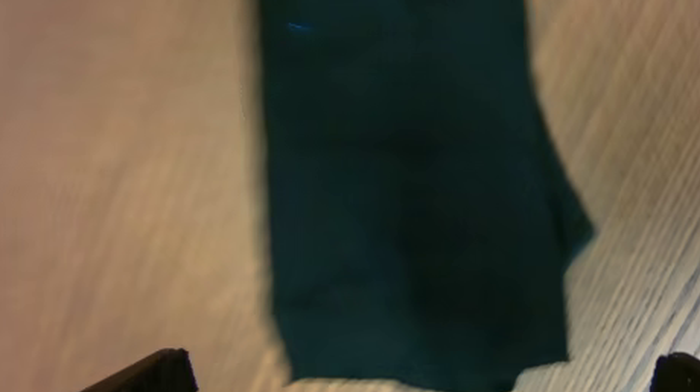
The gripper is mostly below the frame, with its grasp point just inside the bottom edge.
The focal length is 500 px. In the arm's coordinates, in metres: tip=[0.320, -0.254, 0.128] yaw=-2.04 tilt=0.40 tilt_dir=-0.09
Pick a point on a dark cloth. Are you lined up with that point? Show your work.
Dark cloth: pixel (404, 170)
Spot straight below the gripper: (468, 253)
Error right in the image ≈ -0.032 m
Error up in the image ≈ 0.039 m
Image right, in the arm's axes = (cos(yaw), sin(yaw)) = (cos(-2.04), sin(-2.04)) = (-0.452, -0.892)
Image up, in the arm's axes = (-sin(yaw), cos(yaw)) = (0.892, -0.452)
Move = error right × image right + error up × image up = -0.032 × (-0.452, -0.892) + 0.039 × (0.892, -0.452) = (0.049, 0.011) m
New position = tip + move = (0.320, -0.254) + (0.049, 0.011) = (0.369, -0.243) m
Distance to move = √(0.049² + 0.011²) = 0.050 m
Lined up (within 0.02 m)? 0.050 ≥ 0.02, so no
